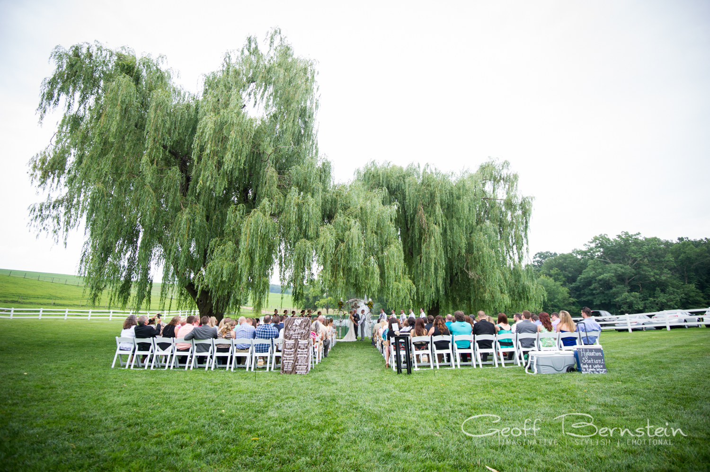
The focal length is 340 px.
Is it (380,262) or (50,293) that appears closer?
(380,262)

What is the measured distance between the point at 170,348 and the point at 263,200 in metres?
4.99

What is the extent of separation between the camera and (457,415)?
4105 mm

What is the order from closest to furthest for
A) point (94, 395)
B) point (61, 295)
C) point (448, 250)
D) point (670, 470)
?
point (670, 470), point (94, 395), point (448, 250), point (61, 295)

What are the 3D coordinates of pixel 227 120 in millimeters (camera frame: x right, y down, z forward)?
(-4102, -3720, 10836)

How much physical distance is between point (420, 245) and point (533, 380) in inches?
356

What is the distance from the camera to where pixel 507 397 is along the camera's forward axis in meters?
4.80

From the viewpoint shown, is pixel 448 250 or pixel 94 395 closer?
pixel 94 395

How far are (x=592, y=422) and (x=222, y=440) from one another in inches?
155

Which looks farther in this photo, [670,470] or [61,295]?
[61,295]

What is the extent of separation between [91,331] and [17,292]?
117ft

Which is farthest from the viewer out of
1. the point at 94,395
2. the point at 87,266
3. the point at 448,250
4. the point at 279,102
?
the point at 448,250

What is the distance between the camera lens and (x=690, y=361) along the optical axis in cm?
687

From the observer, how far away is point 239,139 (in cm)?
1075

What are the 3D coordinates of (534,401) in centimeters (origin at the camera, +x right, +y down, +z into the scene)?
(242, 224, 453)

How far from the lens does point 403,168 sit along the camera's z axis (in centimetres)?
1578

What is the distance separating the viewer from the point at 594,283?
4825 centimetres

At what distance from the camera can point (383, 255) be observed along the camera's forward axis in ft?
39.9

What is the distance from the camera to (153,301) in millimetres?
55000

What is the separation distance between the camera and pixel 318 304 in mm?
48406

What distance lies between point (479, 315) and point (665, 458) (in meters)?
5.53

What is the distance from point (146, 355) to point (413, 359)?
270 inches

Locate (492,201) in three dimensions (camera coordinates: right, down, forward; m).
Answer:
(6.69, -1.69, 16.33)
